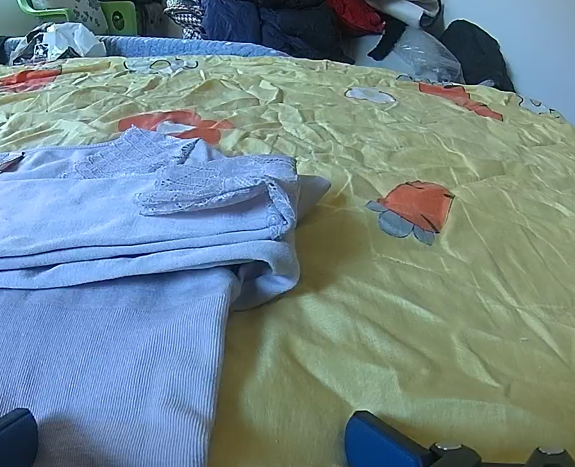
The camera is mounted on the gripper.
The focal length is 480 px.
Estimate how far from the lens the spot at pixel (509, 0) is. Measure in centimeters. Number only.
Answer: 167.3
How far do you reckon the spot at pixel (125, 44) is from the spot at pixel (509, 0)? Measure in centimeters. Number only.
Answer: 162.6
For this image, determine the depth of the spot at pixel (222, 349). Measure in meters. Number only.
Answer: 0.156
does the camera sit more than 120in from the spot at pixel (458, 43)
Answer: no
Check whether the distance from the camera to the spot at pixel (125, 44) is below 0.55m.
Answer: no
